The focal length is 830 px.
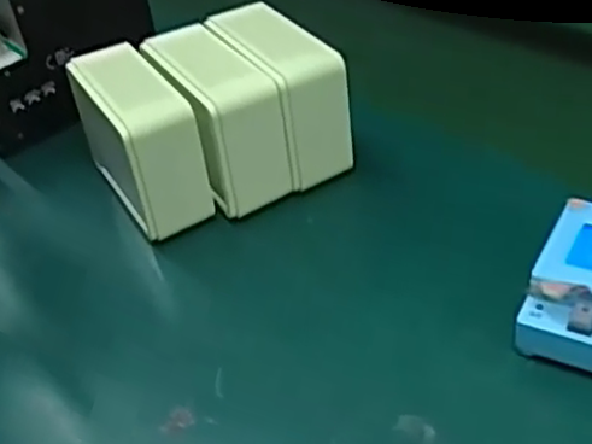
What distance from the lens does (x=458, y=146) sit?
68.9 cm

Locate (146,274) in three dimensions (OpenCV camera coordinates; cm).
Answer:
(-11.5, 4.1, 64.0)

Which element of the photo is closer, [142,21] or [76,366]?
[76,366]

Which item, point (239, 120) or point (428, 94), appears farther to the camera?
point (428, 94)

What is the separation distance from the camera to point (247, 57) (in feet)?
2.07

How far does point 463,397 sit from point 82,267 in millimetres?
335

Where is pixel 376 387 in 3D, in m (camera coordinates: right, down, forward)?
(0.048, 0.098, 0.495)

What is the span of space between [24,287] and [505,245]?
372mm

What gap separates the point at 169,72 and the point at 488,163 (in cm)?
25.6

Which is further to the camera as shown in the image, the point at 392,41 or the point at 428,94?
the point at 392,41

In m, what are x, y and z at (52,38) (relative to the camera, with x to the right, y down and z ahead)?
(-0.219, -0.166, 0.743)

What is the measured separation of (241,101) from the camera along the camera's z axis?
583 millimetres

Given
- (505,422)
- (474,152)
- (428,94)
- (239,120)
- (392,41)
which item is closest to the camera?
(505,422)

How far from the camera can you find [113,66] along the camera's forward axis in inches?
25.32

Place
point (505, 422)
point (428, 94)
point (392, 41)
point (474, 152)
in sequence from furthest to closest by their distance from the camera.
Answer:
1. point (392, 41)
2. point (428, 94)
3. point (474, 152)
4. point (505, 422)

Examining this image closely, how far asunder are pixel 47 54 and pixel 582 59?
0.50 m

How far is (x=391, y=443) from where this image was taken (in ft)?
1.53

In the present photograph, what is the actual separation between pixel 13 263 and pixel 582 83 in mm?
519

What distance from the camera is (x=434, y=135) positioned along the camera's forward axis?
71.2cm

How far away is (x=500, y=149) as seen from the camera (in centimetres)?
67.6

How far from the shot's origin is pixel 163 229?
0.62 metres

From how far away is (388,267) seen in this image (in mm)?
571

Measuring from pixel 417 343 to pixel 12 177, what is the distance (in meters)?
0.43
